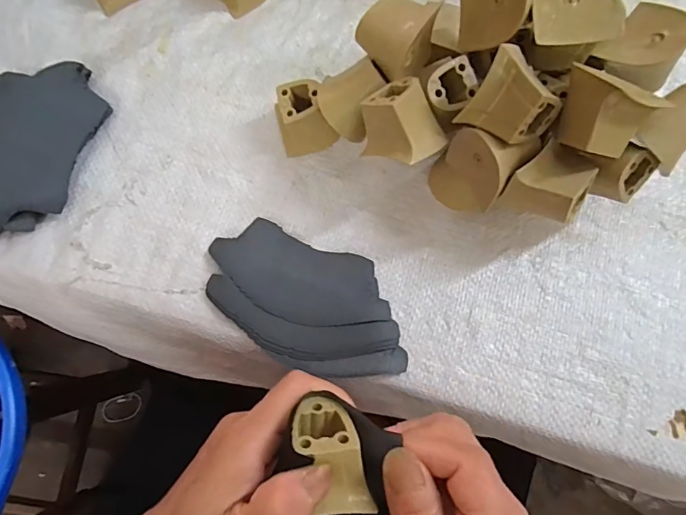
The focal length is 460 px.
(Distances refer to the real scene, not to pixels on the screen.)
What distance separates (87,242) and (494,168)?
0.865 feet

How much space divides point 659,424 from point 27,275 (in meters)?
0.422

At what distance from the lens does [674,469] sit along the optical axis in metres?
0.286

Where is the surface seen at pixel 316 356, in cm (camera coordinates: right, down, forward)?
(-1.7, 6.3, 28.7)

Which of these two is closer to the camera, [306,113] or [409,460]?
[409,460]

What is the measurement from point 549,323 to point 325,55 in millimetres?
253

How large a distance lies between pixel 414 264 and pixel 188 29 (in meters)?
0.248

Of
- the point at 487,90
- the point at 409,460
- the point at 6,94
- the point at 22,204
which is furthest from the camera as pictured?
the point at 6,94

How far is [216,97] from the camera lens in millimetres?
337

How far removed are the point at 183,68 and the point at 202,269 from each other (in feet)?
0.514

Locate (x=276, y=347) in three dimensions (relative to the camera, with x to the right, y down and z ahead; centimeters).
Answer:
(-4.3, 5.8, 28.9)

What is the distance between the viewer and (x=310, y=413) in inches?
7.89

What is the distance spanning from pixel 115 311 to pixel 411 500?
0.227m

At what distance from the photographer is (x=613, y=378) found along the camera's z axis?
0.973 feet

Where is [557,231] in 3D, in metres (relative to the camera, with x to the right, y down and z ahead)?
(0.148, -0.018, 0.320)

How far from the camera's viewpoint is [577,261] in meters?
0.315

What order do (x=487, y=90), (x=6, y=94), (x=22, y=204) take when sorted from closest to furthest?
1. (x=487, y=90)
2. (x=22, y=204)
3. (x=6, y=94)

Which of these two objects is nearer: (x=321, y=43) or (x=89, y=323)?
(x=89, y=323)

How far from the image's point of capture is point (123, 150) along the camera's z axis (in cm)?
32.6

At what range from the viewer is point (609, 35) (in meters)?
0.252

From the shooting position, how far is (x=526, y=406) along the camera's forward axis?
0.291 meters

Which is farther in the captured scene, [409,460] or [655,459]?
[655,459]

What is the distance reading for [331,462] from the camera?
183 millimetres
